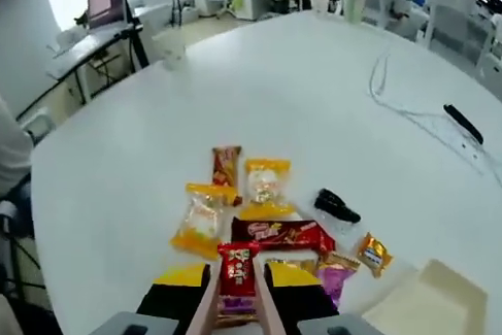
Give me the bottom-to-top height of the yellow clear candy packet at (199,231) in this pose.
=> 2.2 cm
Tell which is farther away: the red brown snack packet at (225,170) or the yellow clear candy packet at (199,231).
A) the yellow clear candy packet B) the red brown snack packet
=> B
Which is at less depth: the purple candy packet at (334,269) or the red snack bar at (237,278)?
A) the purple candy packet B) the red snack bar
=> B
